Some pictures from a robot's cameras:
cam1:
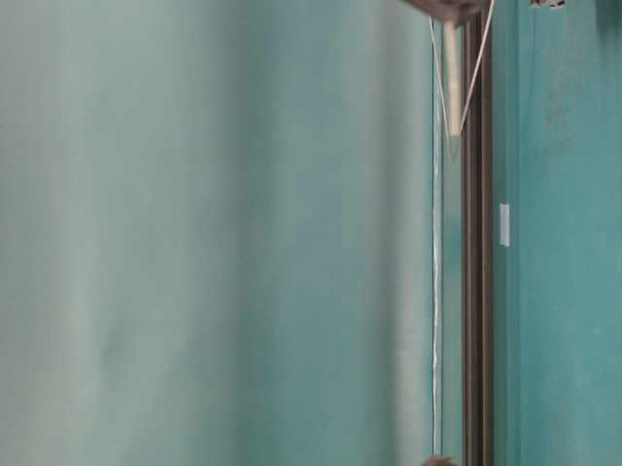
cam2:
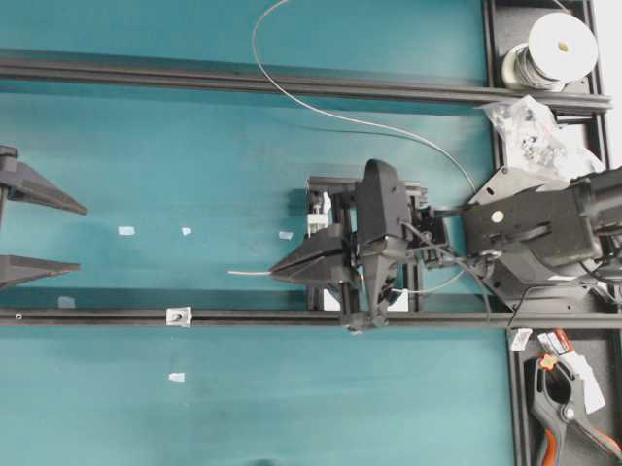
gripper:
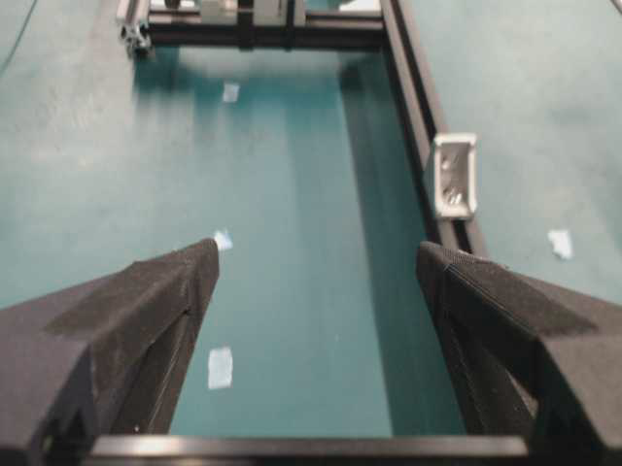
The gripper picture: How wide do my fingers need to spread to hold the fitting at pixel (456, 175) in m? Something like 0.023 metres.
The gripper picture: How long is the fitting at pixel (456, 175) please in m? I'd say 0.039 metres.
